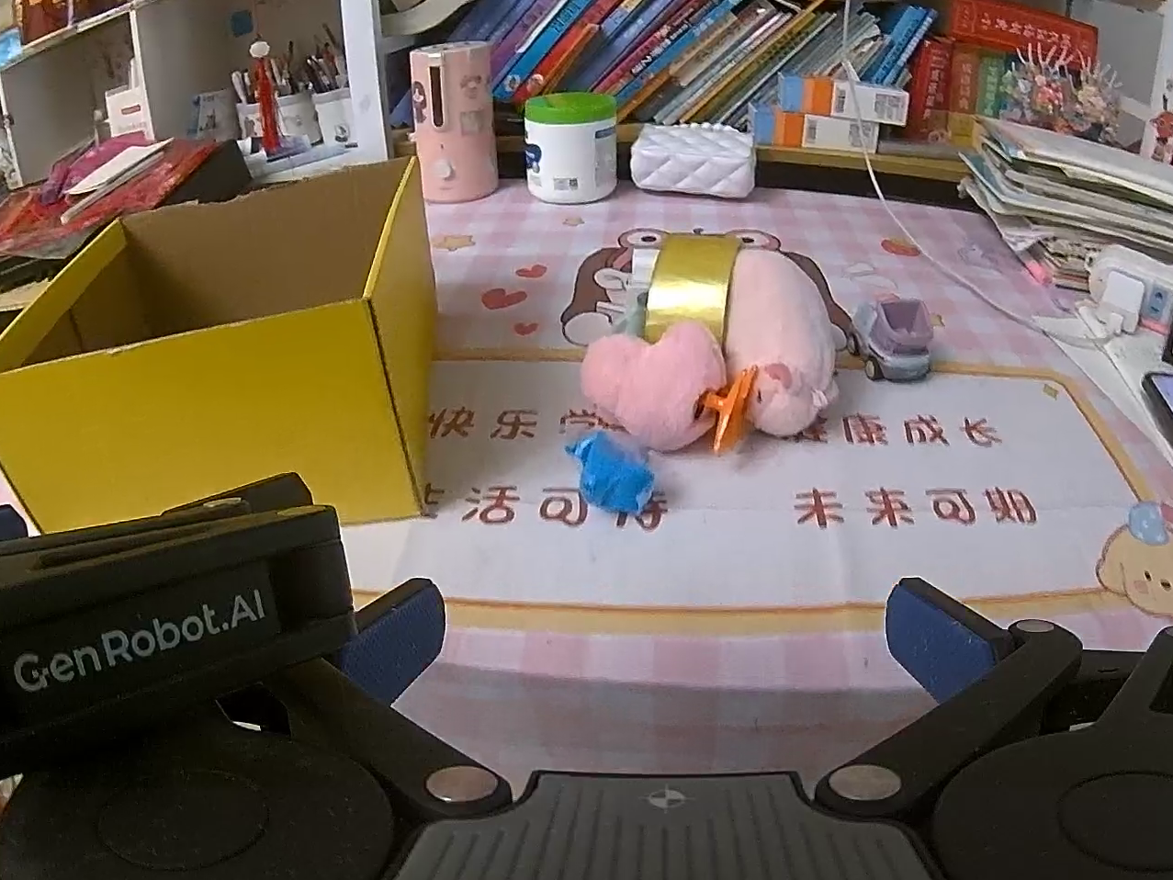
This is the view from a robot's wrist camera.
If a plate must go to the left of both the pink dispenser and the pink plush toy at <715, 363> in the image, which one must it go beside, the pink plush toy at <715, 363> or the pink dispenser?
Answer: The pink dispenser
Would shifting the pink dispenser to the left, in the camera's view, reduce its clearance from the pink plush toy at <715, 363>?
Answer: No
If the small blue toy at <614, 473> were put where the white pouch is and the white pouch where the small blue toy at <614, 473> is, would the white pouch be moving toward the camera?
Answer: Yes
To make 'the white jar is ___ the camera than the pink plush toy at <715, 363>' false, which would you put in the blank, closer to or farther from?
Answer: Closer to
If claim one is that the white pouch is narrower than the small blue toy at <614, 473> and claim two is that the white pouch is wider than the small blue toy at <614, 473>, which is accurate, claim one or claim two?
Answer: Claim two
